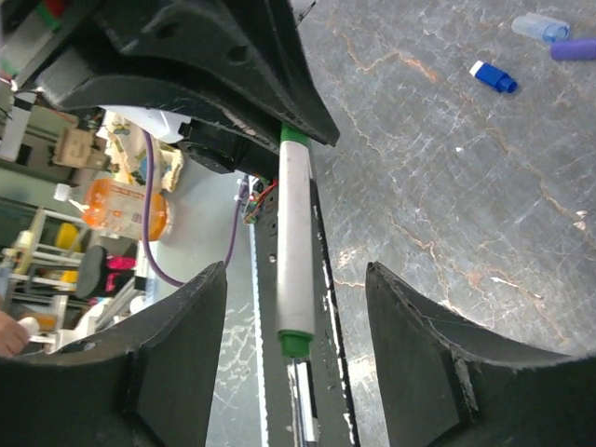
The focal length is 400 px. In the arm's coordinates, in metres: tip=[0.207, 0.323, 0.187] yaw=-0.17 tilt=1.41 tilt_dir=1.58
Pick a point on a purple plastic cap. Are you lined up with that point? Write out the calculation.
Purple plastic cap: pixel (583, 48)
Spot straight below the gripper: (296, 270)
Offset right in the picture: about 0.092 m
Offset up in the picture: about 0.164 m
Picture right, in the arm's axes = (cos(yaw), sin(yaw)) = (cos(-0.17), sin(-0.17)) = (0.986, -0.169)
Picture up, in the arm's axes = (-sin(yaw), cos(yaw)) = (0.169, 0.986)
Move = offset right * picture right + offset up * picture up = 0.092 * (0.986, -0.169) + 0.164 * (0.169, 0.986) = (0.118, 0.146) m
New position = tip + move = (0.207, 0.323) + (0.118, 0.146) = (0.325, 0.469) m
Distance to move = sqrt(0.118^2 + 0.146^2) = 0.188 m
Lined up (within 0.02 m)? 0.188 >= 0.02, so no
